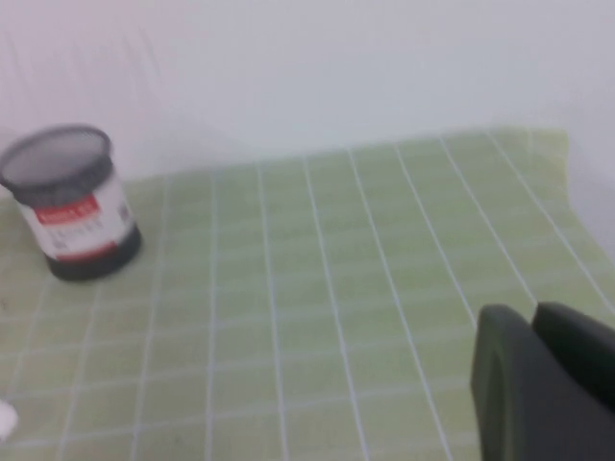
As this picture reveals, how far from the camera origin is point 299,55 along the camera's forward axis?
0.540 metres

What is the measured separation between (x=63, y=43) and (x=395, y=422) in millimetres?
419

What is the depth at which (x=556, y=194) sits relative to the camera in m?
0.537

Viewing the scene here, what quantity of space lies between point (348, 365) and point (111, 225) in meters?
0.226

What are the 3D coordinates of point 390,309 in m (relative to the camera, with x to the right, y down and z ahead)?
(0.069, 0.055, 0.435)

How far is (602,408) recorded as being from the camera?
0.077 m

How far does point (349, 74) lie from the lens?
55.6 centimetres

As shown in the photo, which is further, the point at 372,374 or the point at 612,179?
the point at 612,179

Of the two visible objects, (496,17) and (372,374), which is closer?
(372,374)

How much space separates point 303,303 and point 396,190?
17.3 cm

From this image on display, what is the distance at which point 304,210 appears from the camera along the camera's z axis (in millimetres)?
545

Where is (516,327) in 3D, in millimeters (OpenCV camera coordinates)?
(39, 16, 104)

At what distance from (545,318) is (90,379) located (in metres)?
0.361

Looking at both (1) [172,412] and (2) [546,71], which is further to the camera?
(2) [546,71]

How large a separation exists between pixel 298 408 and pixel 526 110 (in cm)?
39.8

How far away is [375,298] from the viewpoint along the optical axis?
44.5 cm

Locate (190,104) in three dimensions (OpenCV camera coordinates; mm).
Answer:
(-103, -127, 552)

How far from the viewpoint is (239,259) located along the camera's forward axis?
0.495m

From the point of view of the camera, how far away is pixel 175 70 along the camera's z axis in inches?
20.93

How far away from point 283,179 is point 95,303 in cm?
22.2

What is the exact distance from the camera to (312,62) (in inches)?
21.47
